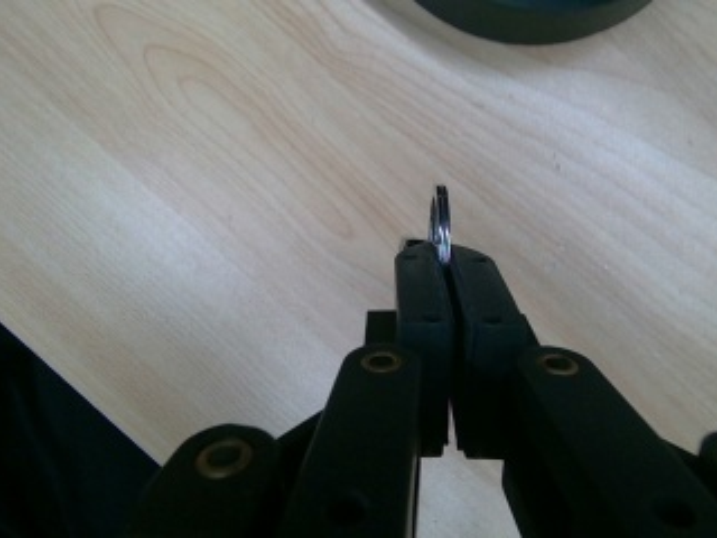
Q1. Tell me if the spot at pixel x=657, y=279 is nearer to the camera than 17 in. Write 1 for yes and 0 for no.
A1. 1

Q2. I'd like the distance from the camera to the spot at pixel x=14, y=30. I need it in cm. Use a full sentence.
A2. The spot at pixel x=14, y=30 has a depth from the camera of 23.3 cm.

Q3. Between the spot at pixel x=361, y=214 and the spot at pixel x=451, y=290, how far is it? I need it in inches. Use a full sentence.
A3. Going straight from the spot at pixel x=451, y=290 to the spot at pixel x=361, y=214 covers 4.8 in.

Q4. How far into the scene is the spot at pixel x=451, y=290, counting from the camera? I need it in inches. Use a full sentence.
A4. From the lens, the spot at pixel x=451, y=290 is about 3.7 in away.

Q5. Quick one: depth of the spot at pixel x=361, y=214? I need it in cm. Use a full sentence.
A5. Relative to the camera, the spot at pixel x=361, y=214 sits at a depth of 21.2 cm.

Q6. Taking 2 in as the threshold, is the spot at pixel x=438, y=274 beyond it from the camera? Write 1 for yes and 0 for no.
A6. 1

